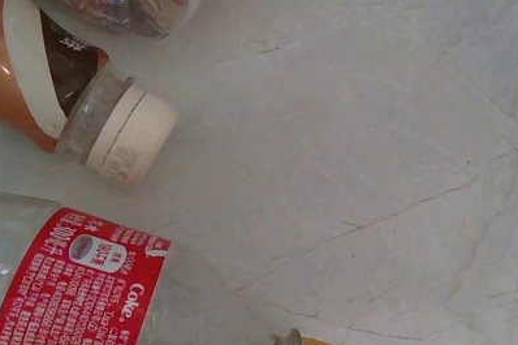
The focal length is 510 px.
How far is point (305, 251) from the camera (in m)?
0.197
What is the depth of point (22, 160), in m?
0.177
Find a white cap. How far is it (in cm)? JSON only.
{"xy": [139, 125], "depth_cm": 15.8}
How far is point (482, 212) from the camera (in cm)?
21.9
